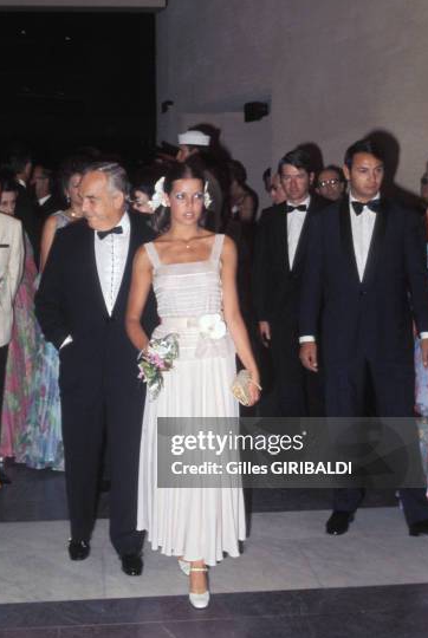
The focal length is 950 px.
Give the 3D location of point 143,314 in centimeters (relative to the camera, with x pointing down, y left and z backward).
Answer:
(-2, 30, -401)

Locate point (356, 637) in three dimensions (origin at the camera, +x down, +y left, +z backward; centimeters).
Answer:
(114, -51, -340)

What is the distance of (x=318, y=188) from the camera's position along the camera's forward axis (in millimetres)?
7431

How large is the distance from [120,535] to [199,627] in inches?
27.2

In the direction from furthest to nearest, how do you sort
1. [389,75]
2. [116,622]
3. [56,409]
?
[389,75] > [56,409] > [116,622]

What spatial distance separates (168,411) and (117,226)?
0.82 meters

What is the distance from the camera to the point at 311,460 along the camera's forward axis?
5658 mm

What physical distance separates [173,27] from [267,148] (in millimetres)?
2297

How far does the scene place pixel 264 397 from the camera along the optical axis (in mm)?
7688

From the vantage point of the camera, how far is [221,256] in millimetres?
3658

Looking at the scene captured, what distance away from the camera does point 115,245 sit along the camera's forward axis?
3984 mm

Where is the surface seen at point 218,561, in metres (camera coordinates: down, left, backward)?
(0.97, -0.02, -3.78)

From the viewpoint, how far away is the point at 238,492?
12.3 ft

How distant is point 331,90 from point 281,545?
505 centimetres

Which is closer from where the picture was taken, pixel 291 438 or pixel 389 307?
pixel 389 307

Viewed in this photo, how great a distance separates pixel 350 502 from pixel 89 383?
1425mm

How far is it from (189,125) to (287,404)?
6.12 m

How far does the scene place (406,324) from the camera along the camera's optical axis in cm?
443

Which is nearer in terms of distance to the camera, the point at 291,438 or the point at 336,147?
the point at 291,438

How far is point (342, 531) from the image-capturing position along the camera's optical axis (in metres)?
4.48

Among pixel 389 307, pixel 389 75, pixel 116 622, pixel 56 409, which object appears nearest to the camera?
pixel 116 622

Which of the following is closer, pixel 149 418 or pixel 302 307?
pixel 149 418

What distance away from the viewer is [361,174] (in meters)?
4.35
